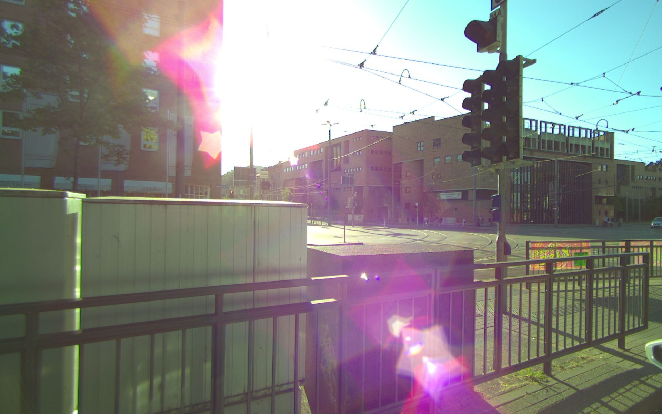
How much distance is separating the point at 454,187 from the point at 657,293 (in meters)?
62.8

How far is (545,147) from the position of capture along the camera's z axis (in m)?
69.0

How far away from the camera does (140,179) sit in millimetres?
24861

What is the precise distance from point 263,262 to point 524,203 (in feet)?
219

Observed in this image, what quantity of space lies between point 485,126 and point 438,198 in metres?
65.3

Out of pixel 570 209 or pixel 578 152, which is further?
pixel 578 152

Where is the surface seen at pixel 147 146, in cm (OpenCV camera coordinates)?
(-1388, -451, 2534)

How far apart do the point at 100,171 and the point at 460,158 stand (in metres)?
25.9

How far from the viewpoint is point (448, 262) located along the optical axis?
10929 mm

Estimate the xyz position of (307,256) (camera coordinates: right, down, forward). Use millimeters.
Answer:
(-943, 1604, 12078)

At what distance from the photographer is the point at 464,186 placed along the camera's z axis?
63.7m

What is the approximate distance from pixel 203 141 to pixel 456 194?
50.9 meters

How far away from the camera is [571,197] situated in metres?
67.3

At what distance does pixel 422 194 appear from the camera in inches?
2441

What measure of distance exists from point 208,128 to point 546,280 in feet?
84.2

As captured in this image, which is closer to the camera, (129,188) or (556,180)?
(129,188)

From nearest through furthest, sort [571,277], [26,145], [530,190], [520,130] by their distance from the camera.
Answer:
[520,130] → [571,277] → [26,145] → [530,190]

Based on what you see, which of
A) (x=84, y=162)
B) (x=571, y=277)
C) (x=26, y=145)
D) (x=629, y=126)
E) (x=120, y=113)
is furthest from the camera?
(x=84, y=162)

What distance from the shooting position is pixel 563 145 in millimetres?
72824

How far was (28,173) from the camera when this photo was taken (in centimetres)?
2178

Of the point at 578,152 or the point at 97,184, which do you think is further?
the point at 578,152

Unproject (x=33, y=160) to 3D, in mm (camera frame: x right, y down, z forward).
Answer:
(-16288, -2523, 18423)

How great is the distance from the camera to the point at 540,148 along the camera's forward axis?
6961cm
